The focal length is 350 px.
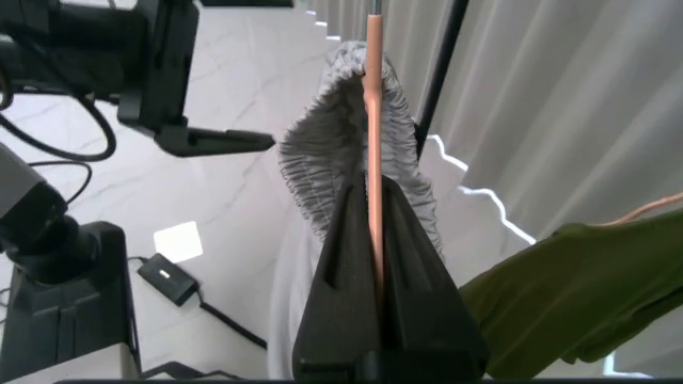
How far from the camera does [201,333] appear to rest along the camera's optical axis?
110.9 cm

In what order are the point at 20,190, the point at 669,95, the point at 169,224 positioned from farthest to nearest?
the point at 169,224, the point at 669,95, the point at 20,190

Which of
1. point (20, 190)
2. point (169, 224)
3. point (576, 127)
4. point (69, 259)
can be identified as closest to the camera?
point (20, 190)

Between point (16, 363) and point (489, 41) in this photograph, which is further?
point (489, 41)

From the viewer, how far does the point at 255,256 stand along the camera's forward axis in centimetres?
129.6

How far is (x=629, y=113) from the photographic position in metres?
0.891

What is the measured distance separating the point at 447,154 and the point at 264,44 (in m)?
1.428

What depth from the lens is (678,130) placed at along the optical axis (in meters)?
0.803

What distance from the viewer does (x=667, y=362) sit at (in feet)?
3.102

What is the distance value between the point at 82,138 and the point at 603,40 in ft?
6.613

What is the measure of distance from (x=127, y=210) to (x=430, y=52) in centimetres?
142.1

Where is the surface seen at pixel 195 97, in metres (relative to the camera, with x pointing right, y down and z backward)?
(-0.782, -0.514, -1.870)

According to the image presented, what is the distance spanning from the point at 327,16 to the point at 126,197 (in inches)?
65.47

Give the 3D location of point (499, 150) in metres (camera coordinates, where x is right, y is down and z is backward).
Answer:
(0.630, -0.159, -1.339)

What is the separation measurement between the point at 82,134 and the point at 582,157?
2.037 m

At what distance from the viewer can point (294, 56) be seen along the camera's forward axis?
86.59 inches

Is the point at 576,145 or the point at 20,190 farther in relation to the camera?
the point at 576,145

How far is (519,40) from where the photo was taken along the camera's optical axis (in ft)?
3.622

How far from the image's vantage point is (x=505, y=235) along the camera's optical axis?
1.417 meters

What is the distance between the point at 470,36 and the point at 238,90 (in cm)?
124.6

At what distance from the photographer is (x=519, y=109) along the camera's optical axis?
1.192m

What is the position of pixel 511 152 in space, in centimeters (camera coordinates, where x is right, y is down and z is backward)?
(66.0, -15.1, -130.5)

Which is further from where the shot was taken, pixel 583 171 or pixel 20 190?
pixel 583 171
